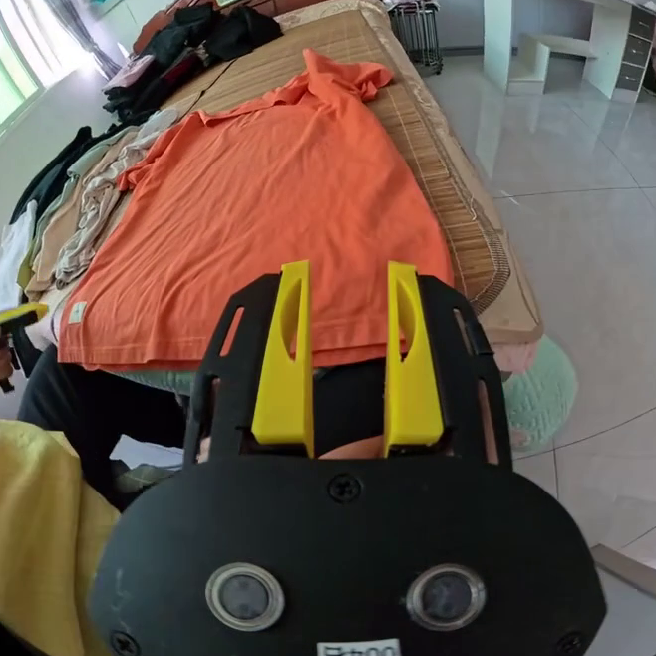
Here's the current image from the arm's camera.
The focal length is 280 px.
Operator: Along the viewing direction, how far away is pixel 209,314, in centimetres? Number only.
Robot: 30.3
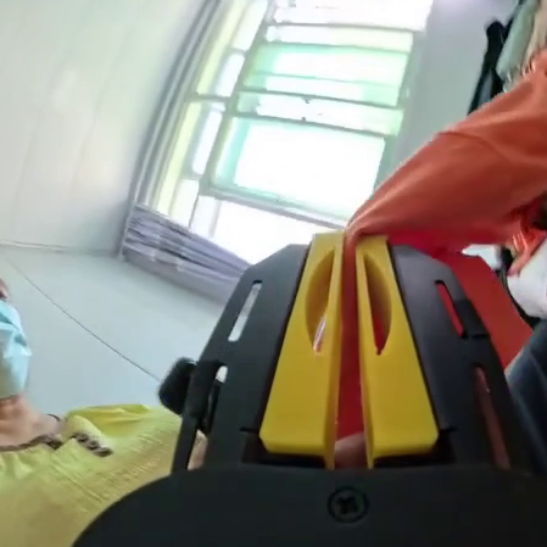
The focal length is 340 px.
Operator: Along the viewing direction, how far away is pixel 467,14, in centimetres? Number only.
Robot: 195.8
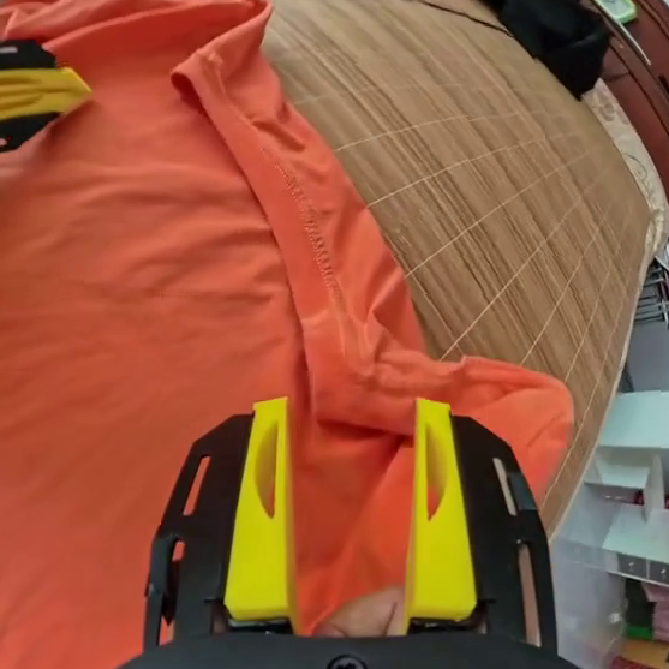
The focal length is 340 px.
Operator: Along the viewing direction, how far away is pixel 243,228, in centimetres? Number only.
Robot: 23.2
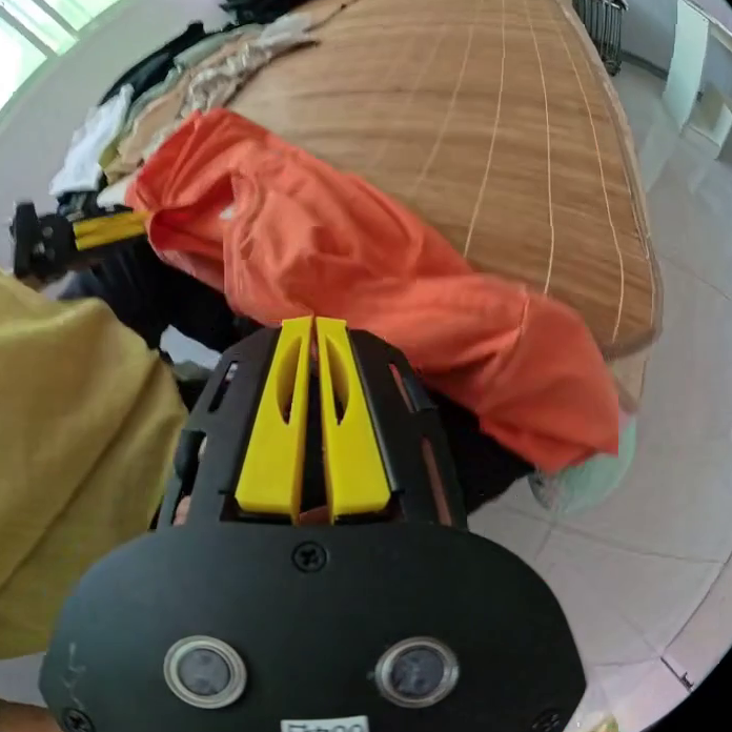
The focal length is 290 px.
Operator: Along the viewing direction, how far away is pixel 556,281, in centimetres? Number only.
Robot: 24.9
